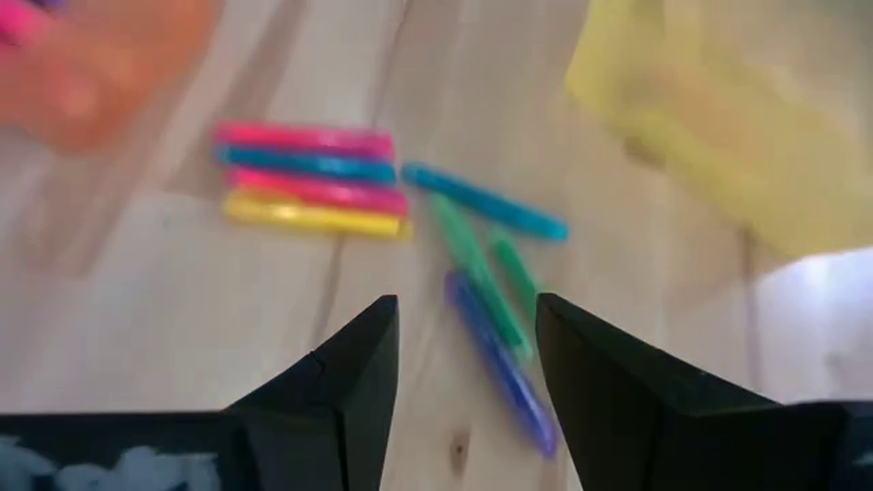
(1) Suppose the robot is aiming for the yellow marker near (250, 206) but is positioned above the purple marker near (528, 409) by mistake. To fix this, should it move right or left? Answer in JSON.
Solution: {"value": "left"}
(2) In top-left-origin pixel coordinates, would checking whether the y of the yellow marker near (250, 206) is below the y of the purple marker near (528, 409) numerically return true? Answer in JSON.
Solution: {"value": "yes"}
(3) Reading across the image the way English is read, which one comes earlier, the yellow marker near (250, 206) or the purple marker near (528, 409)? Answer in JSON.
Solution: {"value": "the yellow marker"}
